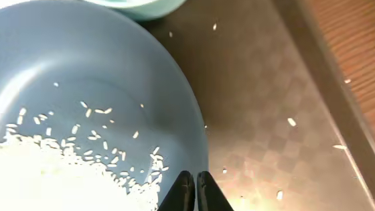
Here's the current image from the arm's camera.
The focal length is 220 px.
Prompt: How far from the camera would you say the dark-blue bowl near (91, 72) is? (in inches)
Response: 7.0 in.

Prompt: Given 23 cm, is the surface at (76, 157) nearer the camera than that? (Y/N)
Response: Y.

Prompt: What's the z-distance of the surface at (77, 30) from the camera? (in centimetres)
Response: 16.0 cm.

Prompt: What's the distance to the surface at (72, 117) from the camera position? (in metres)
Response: 0.180 m.

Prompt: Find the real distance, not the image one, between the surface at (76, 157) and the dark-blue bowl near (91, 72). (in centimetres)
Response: 7.0 cm.

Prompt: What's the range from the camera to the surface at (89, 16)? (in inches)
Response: 5.9 in.

